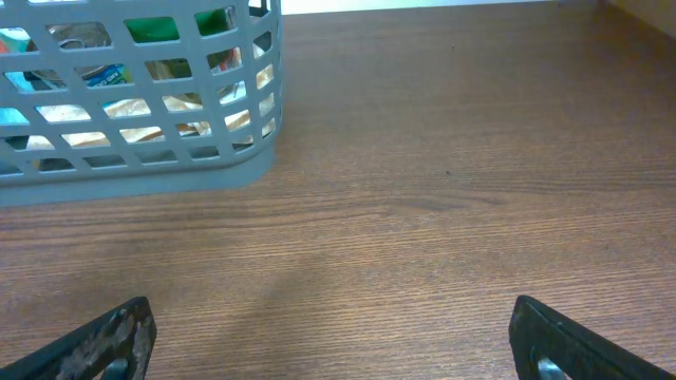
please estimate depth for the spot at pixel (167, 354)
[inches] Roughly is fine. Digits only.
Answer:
8
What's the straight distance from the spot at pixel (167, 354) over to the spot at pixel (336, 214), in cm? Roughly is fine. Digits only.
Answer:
15
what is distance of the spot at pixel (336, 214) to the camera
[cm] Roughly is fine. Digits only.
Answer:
27
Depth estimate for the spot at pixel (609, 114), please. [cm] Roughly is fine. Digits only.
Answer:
36
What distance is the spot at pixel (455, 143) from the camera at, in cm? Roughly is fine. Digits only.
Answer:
33
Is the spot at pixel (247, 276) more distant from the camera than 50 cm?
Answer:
No.
